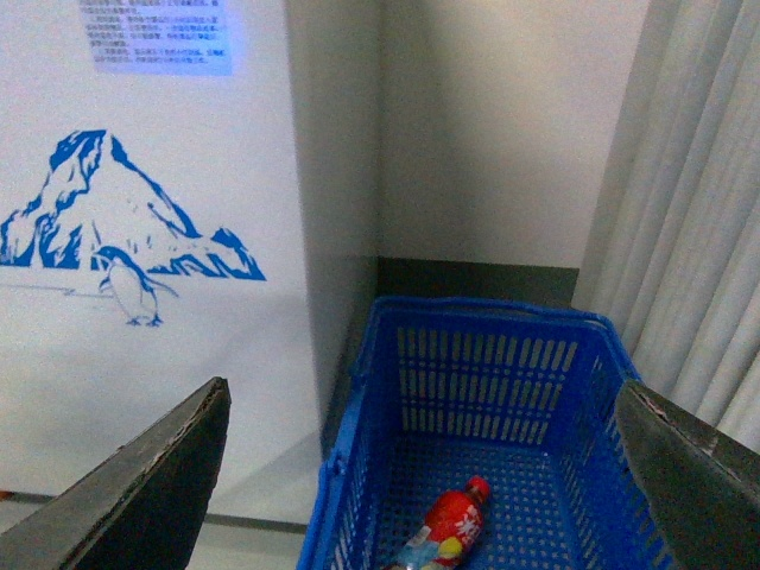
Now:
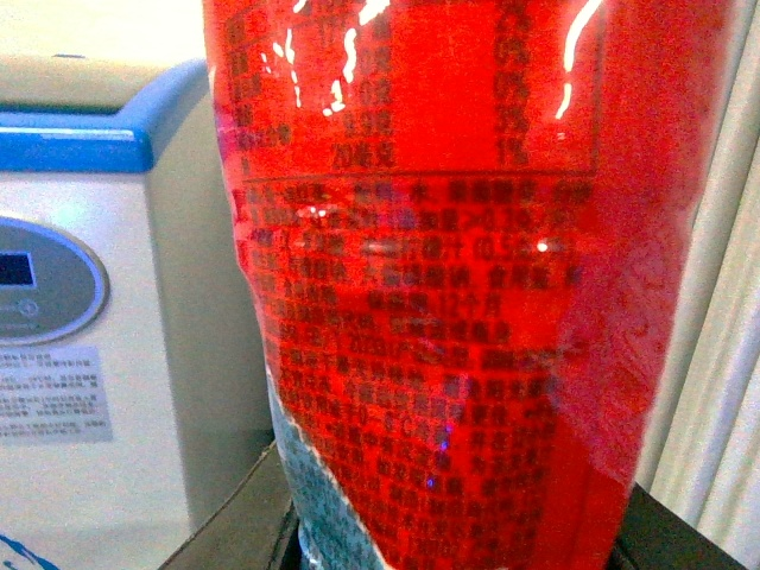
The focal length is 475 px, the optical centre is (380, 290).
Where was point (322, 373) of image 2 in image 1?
moved
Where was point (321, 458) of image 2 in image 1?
moved
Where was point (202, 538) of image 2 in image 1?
on the gripper
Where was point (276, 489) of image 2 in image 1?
on the gripper
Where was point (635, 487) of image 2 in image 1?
on the gripper
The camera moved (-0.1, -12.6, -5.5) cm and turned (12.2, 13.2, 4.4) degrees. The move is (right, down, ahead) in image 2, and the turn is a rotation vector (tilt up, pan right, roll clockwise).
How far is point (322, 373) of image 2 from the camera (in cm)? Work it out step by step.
Match in image 1: it moved, so can't triangulate
Depth ≈ 6.4 cm
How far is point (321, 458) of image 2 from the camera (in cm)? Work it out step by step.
Match in image 1: it moved, so can't triangulate
Depth ≈ 6.5 cm
